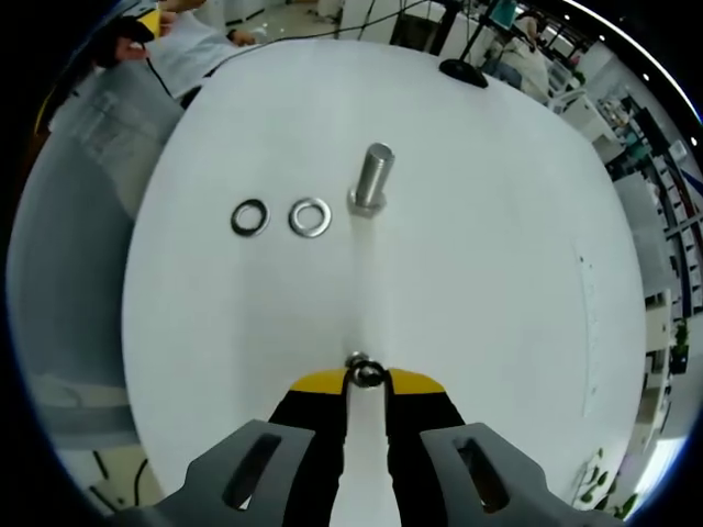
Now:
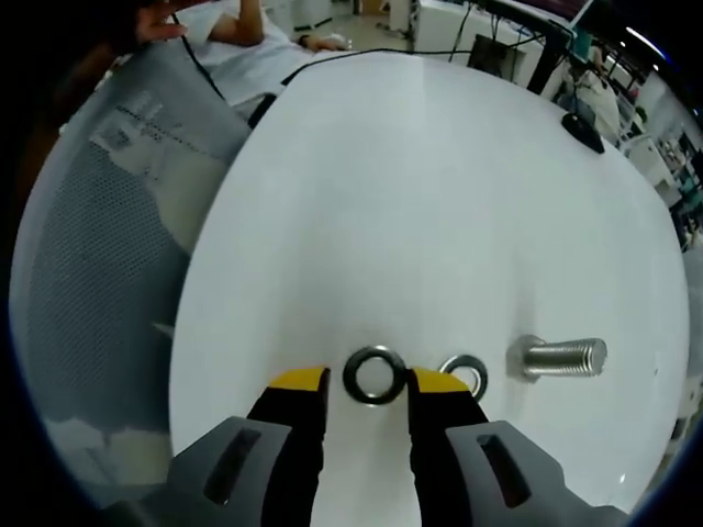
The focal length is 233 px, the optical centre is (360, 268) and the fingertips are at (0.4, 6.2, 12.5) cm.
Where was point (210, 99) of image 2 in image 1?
[159, 94]
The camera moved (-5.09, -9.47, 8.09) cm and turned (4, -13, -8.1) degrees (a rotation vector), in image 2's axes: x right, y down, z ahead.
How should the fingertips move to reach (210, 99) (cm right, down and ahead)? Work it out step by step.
In image 1: (159, 94)
Lens distortion: too large to triangulate
Depth by eye: about 14.1 cm
Right of the camera: about -14.1 cm
Down from the camera: about -15.9 cm
Offset = (right, down, depth) - fingertips = (-14.1, -15.9, 14.1) - (0.4, 6.2, 12.5) = (-14.5, -22.1, 1.6) cm
Between the fingers? no
